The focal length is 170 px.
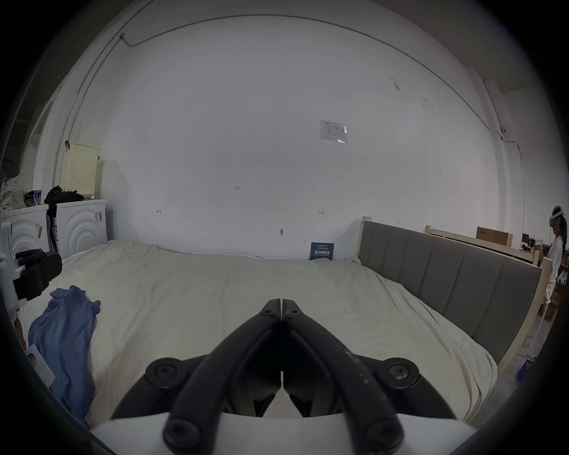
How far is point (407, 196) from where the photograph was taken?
125.3 cm

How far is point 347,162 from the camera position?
46.01 inches

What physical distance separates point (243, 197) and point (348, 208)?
0.777 m

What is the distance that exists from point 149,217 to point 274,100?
1.362 metres

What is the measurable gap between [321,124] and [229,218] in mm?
991

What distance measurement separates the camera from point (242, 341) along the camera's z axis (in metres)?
0.062

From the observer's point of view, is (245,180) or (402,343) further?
(245,180)

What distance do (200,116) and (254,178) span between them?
69.9cm

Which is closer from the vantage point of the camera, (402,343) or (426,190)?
(402,343)

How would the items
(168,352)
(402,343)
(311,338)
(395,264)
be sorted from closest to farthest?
(311,338)
(168,352)
(402,343)
(395,264)

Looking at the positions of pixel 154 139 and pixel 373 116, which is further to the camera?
pixel 373 116

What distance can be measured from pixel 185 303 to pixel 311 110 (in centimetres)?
143.4

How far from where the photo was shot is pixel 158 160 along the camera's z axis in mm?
1034

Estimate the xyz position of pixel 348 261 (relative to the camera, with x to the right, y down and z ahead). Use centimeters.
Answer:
(46.5, 24.1, 115.6)

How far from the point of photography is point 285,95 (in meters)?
1.049

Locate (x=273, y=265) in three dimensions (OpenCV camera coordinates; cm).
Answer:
(-6.8, 22.7, 101.0)

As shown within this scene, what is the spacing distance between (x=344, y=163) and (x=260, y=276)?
992mm

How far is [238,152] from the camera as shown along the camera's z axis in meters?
1.093

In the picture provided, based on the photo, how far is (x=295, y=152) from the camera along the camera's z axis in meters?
1.129

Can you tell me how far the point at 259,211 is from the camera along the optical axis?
3.820ft

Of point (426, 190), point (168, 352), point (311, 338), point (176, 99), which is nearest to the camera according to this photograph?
point (311, 338)

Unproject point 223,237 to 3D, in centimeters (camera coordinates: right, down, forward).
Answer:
(-44.2, 7.0, 116.5)

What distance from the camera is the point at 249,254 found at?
119.7cm
